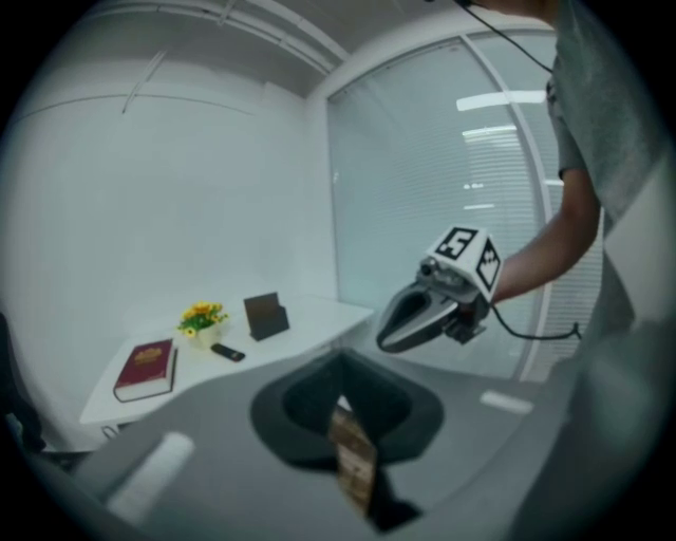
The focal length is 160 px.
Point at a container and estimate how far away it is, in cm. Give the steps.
Location: (266, 315)
Edge pixels: (247, 320), (286, 312)
Size in the image = sqrt((286 - 247)**2 + (320 - 312)**2) = 40 px
Physical size ~ 16.1 cm
Depth = focal length * physical size / size in the image = 160 * 16.1 / 40 = 64.4 cm
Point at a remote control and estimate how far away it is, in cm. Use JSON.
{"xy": [225, 351], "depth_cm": 43.8}
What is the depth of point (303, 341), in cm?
56.2
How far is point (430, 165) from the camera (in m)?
0.62
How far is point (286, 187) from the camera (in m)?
1.07
